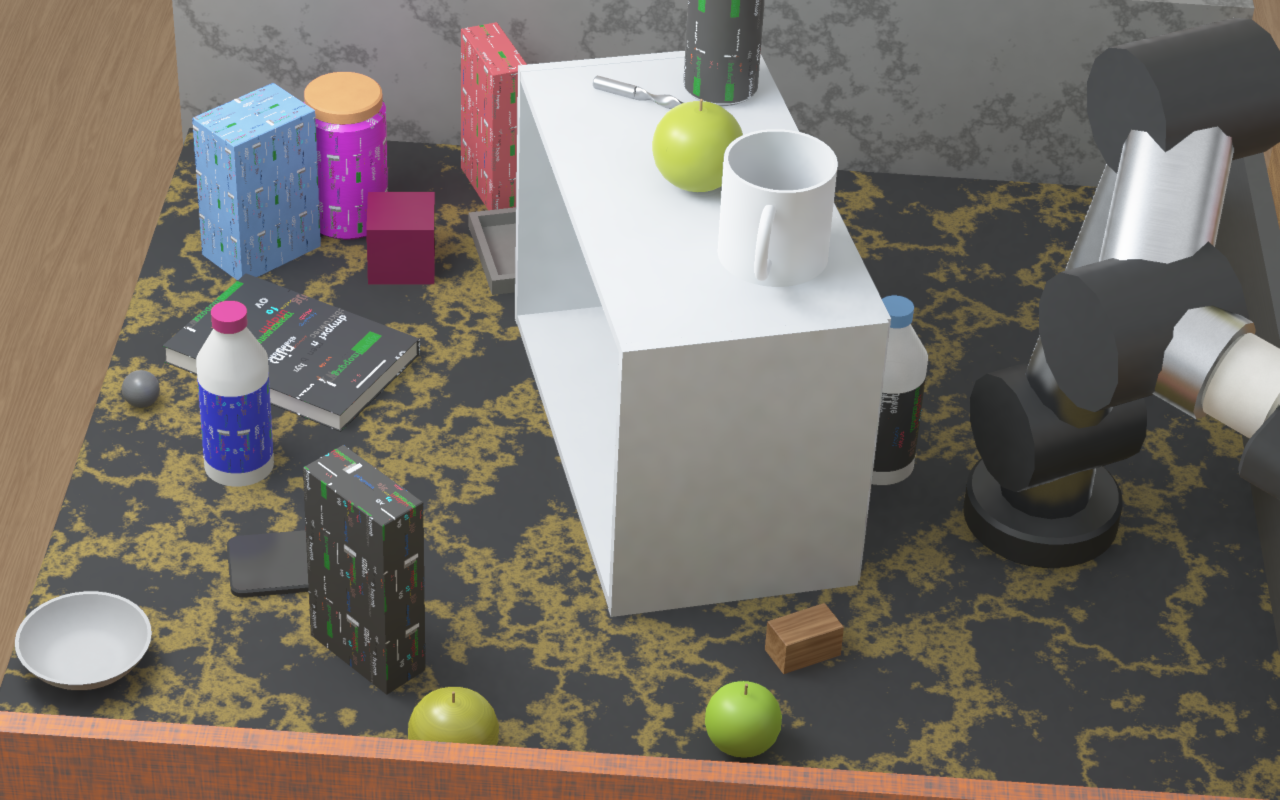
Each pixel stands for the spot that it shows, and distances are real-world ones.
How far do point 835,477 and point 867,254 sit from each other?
0.511 metres

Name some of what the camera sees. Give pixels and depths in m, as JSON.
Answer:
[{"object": "book", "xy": [307, 351], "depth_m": 2.568}, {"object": "block", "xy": [400, 238], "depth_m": 2.654}]

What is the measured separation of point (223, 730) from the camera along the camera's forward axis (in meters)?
1.992

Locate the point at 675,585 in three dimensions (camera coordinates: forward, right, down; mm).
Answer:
(2329, 30, 155)

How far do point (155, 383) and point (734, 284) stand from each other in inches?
23.17

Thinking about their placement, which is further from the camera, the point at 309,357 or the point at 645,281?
the point at 309,357

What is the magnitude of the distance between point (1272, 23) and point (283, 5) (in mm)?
2343

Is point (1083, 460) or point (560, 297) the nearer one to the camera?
point (1083, 460)

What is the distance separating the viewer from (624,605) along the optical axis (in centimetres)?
233.0

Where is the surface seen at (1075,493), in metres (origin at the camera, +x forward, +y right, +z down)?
(2.389, 0.373, 0.080)

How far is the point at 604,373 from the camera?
8.449 feet

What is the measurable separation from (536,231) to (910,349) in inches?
15.37

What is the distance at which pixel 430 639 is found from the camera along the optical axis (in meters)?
2.305

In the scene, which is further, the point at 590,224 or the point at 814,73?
the point at 814,73

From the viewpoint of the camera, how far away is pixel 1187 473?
2.511m

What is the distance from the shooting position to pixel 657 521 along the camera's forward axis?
2279 millimetres

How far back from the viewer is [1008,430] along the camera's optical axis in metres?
2.349

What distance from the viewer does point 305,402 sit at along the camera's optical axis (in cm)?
251.4
